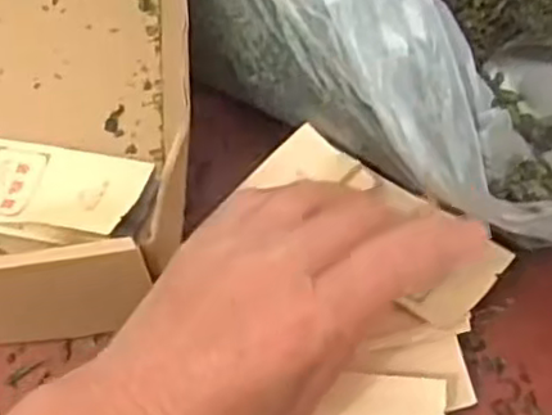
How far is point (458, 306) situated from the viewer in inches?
14.45

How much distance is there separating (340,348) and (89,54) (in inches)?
10.58

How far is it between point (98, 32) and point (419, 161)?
221 millimetres

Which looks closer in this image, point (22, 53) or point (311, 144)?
point (311, 144)

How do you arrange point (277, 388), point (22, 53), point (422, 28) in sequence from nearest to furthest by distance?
point (277, 388) → point (422, 28) → point (22, 53)

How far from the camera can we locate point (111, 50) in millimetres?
467

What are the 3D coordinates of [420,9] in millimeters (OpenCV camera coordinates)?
(60, -82, 341)

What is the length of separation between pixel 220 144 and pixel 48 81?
10.5 centimetres

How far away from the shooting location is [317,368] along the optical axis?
0.269m

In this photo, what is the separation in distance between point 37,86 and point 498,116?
254 mm

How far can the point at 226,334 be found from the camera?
271 millimetres

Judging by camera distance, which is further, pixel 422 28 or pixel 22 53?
pixel 22 53

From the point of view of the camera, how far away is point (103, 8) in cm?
48.0

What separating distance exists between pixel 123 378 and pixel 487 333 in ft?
0.629

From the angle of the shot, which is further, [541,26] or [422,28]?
[541,26]

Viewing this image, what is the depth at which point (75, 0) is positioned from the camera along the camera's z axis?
48.4 cm

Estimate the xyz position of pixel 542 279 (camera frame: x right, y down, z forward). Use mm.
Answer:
(132, 36, 406)

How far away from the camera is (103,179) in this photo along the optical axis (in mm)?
409

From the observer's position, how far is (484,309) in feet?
1.312

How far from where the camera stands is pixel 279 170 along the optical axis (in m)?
0.411

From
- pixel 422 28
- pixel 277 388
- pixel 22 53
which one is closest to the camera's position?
pixel 277 388

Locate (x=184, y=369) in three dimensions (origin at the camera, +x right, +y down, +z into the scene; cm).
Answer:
(-3.1, 5.4, 27.3)

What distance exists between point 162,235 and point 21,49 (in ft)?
0.650
